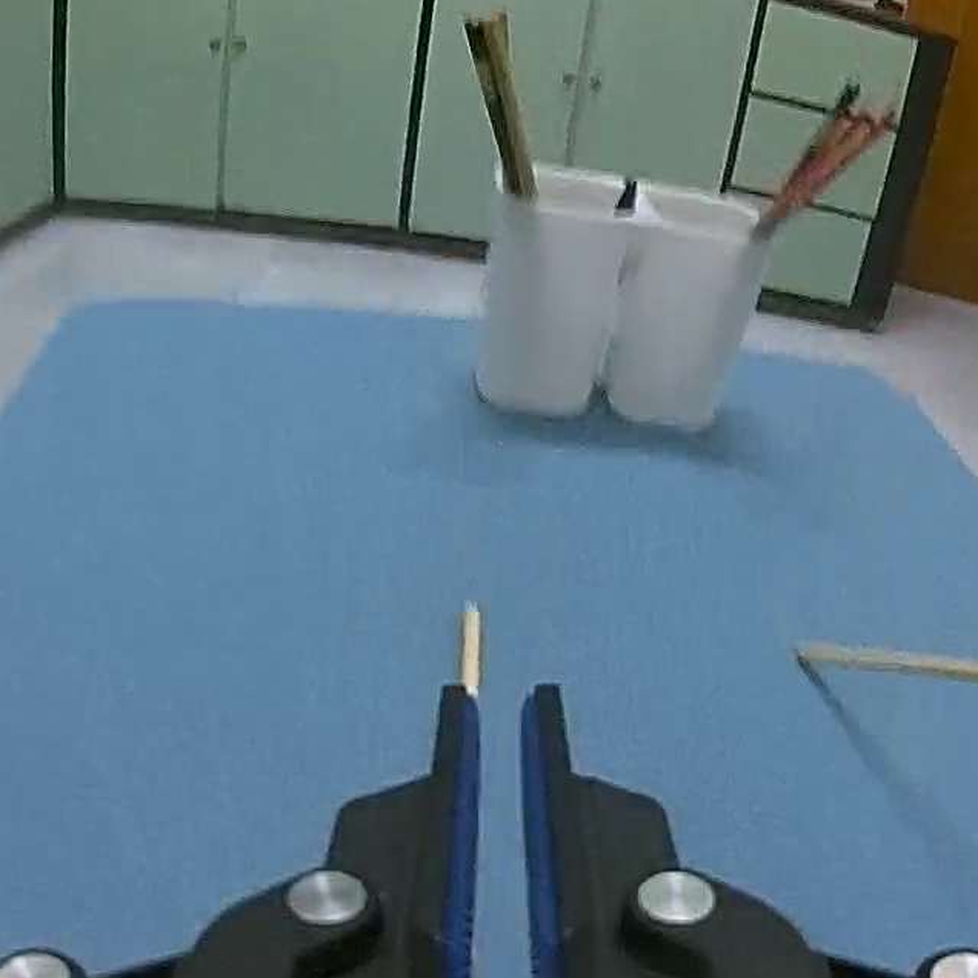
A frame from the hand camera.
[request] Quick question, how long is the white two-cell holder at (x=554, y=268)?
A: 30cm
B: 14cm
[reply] B
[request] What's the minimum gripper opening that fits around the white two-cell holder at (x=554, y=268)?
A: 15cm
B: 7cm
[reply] B
